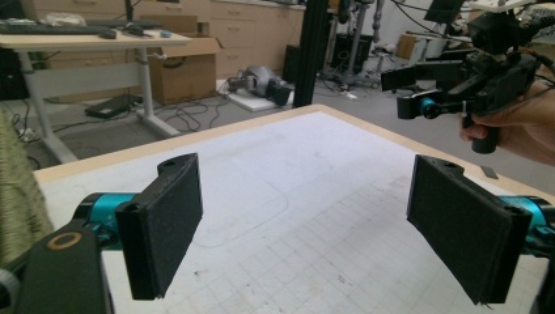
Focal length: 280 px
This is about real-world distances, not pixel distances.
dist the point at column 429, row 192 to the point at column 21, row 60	189 centimeters
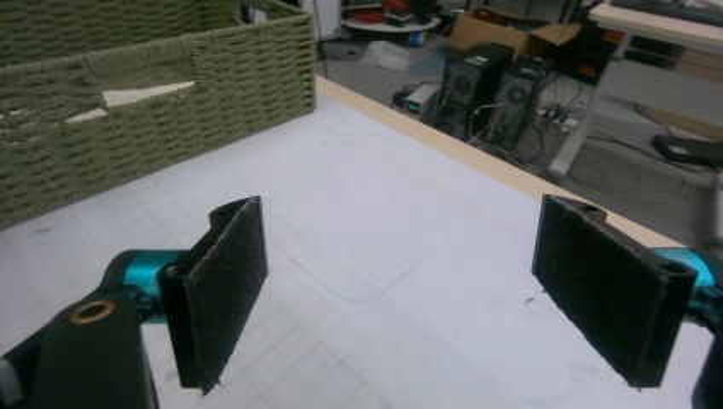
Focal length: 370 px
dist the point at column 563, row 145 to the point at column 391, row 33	175 centimeters
